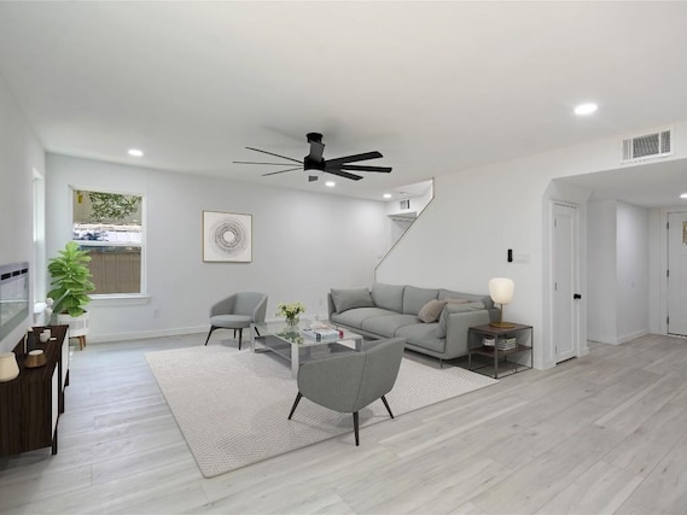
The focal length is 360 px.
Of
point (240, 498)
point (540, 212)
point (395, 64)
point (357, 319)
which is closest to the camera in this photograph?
point (240, 498)

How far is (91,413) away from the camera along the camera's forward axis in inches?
119

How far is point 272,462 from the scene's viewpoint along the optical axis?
2.37 m

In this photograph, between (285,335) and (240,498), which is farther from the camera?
(285,335)

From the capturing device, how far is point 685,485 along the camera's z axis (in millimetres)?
2262

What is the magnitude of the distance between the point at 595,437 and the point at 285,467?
2324 millimetres

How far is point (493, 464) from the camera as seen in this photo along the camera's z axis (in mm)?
2398

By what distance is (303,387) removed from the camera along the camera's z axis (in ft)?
8.59

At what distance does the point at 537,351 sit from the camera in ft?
14.7

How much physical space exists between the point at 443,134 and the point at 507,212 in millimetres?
1613

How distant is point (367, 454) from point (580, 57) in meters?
2.94

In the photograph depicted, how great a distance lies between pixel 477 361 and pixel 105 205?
18.9ft

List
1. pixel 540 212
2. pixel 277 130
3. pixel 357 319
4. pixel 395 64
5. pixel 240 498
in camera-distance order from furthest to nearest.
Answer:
pixel 357 319 > pixel 540 212 > pixel 277 130 > pixel 395 64 > pixel 240 498

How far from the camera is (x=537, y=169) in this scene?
447 centimetres

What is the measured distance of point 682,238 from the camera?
630 centimetres

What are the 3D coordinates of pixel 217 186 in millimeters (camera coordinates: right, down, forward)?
(-2179, -1234, 6244)

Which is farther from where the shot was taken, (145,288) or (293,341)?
(145,288)

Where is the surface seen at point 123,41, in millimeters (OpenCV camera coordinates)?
(-1352, -1328, 2198)

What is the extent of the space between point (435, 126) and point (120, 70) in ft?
8.94

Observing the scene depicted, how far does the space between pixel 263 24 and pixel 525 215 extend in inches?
151

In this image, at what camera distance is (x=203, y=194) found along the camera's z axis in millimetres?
6102

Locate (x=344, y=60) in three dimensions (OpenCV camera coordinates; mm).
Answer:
(6, -1303, 2411)

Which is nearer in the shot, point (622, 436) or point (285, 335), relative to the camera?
point (622, 436)
